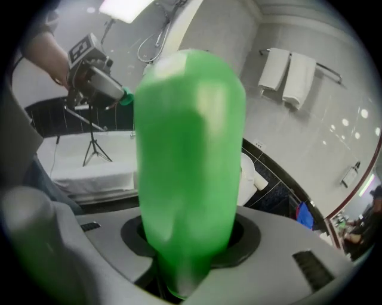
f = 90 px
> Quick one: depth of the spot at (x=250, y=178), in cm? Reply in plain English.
From where the picture was taken, the spot at (x=250, y=178) is about 43.7 cm away.
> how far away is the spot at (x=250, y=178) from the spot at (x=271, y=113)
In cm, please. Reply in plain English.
The 3D distance between the spot at (x=271, y=113) and the spot at (x=250, y=178) comes to 47.6 cm.
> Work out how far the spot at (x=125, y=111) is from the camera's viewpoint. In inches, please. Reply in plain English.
The distance between the lens and the spot at (x=125, y=111) is 35.6 in.
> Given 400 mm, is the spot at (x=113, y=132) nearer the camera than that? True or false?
false
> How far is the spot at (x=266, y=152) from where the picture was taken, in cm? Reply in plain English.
Seen from the camera, the spot at (x=266, y=152) lies at a depth of 52.9 cm.
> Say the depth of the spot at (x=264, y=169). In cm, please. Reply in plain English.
From the lens, the spot at (x=264, y=169) is about 54.7 cm away.
